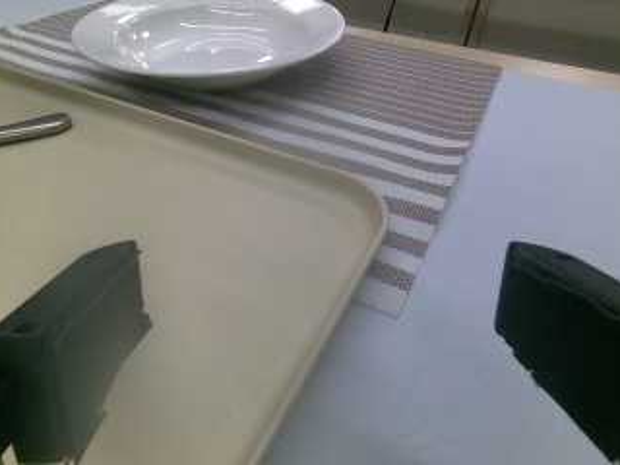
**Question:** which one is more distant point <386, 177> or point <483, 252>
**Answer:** It would be point <386, 177>.

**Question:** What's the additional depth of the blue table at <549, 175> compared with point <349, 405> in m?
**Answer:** 0.104 m farther.

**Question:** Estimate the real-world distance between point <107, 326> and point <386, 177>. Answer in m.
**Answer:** Somewhere around 0.188 m.

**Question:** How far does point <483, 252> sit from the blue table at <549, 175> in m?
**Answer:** About 0.085 m apart.

